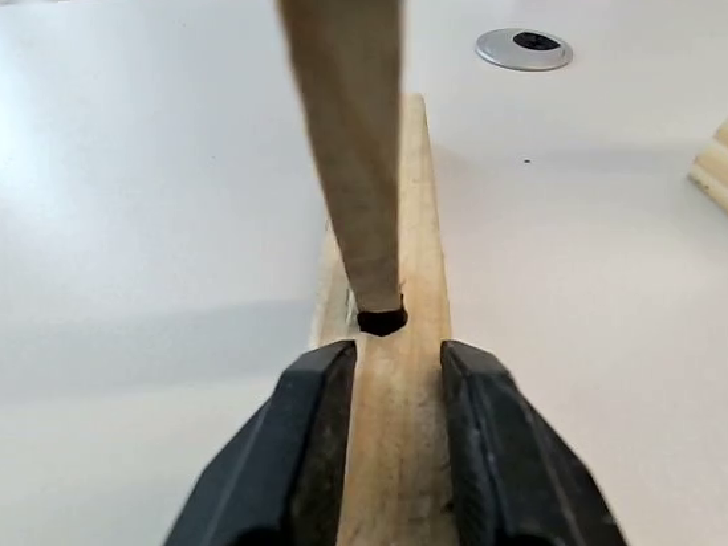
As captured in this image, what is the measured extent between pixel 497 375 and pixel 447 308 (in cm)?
3.6

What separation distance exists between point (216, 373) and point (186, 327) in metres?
0.020

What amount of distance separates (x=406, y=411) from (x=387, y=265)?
0.112 ft

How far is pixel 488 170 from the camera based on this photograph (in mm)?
178

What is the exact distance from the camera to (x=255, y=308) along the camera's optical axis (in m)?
0.133

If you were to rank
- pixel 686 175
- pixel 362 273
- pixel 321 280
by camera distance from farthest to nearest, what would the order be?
pixel 686 175 > pixel 321 280 > pixel 362 273

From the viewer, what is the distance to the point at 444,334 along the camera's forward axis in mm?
103

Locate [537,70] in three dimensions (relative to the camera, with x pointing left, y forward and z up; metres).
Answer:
(-0.103, 0.246, 0.119)

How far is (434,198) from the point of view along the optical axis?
14.2 cm

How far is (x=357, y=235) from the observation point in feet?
0.241

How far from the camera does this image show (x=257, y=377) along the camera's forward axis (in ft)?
0.386

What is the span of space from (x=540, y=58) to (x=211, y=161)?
7.97 inches

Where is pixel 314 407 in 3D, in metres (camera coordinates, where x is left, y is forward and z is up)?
(0.008, 0.068, -0.023)

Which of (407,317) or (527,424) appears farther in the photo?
(407,317)

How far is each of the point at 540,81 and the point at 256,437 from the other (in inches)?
9.87

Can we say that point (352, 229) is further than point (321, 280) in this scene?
No

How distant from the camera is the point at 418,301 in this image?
4.34 inches

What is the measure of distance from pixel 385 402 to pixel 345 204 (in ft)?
0.161

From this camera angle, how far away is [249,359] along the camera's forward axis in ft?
0.398

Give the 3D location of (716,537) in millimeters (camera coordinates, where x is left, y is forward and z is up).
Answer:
(-82, 82, -61)

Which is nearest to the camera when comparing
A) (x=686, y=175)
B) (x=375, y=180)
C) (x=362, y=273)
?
(x=375, y=180)

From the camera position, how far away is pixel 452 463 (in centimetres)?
7.7
